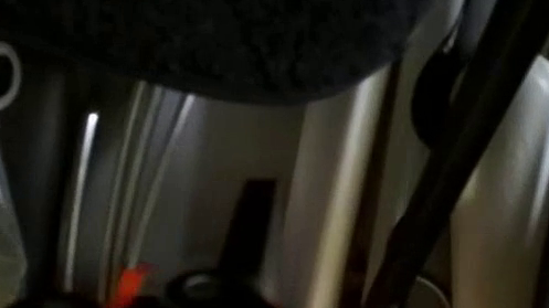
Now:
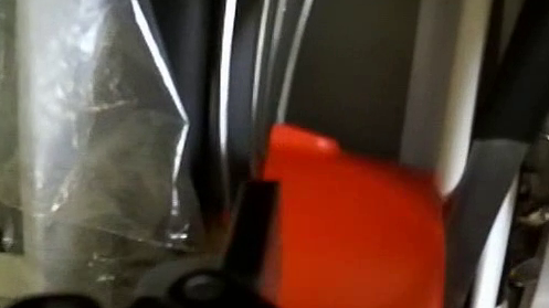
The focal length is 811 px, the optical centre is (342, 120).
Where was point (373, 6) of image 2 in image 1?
[254, 138]
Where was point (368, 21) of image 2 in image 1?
[247, 154]
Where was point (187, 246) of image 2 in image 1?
out of view
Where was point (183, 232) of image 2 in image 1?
out of view
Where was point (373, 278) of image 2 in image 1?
out of view
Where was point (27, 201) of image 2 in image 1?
out of view
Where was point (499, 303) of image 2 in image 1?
out of view
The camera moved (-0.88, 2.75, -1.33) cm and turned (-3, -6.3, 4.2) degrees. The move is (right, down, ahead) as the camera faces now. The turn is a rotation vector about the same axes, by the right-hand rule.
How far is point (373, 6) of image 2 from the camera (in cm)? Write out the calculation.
Match in image 1: (254, 138)
Lens distortion: small
With the camera's turn undone = (254, 138) rotated by (3, 6.3, -4.2) degrees = (343, 99)
Shift in y = 99 − 6 = 93 px
Pixels from centre = 99 − 120 = -21 px
Depth = (focal length × move down − pixels from centre × move ahead) / shift = (811 × 2.75 − (-21) × (-1.33)) / 93 = (2230.25 − 27.93) / 93 = 2202.32 / 93 = 23.7 cm
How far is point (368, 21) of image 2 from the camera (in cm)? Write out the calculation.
Match in image 1: (247, 154)
Lens distortion: small
With the camera's turn undone = (247, 154) rotated by (3, 6.3, -4.2) degrees = (338, 115)
Shift in y = 115 − 21 = 94 px
Pixels from centre = 115 − 120 = -5 px
Depth = (focal length × move down − pixels from centre × move ahead) / shift = (811 × 2.75 − (-5) × (-1.33)) / 94 = (2230.25 − 6.65) / 94 = 2223.6 / 94 = 23.7 cm
